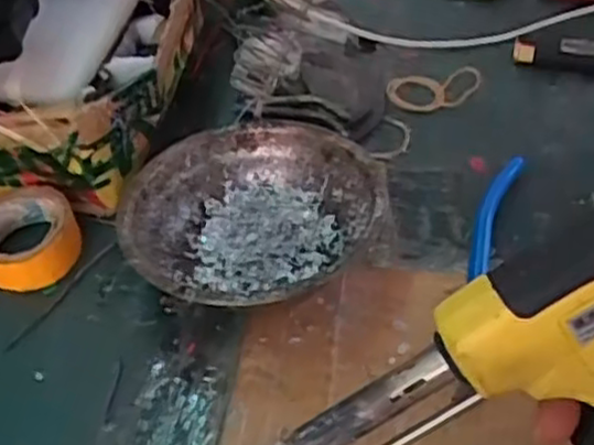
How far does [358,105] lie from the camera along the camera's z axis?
0.470 metres

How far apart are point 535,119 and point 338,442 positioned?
11.45 inches

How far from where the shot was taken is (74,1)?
0.456m

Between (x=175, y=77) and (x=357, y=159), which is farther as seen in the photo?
(x=175, y=77)

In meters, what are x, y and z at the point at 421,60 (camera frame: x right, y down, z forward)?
(0.083, -0.109, 0.526)

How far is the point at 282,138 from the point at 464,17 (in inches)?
7.83

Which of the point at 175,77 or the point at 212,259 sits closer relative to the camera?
the point at 212,259

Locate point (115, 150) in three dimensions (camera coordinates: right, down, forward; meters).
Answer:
(-0.098, -0.039, 0.425)

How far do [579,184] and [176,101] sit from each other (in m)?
0.249

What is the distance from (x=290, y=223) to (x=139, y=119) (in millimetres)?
103

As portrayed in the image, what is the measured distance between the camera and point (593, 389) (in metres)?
0.242

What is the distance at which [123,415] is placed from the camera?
0.356 metres

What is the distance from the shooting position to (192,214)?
16.78 inches

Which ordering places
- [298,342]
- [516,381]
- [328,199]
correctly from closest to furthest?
[516,381]
[298,342]
[328,199]

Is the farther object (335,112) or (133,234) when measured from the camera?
(335,112)

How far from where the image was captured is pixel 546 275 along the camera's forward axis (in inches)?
9.07

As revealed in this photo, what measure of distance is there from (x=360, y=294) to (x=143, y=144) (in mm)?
152

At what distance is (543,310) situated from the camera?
8.93 inches

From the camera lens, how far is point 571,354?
23.5cm

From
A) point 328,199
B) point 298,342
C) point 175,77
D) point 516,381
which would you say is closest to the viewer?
point 516,381

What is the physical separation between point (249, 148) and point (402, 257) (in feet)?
0.341

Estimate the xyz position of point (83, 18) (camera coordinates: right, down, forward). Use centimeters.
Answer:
(-12.3, -11.7, 45.2)

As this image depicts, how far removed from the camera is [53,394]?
365 millimetres
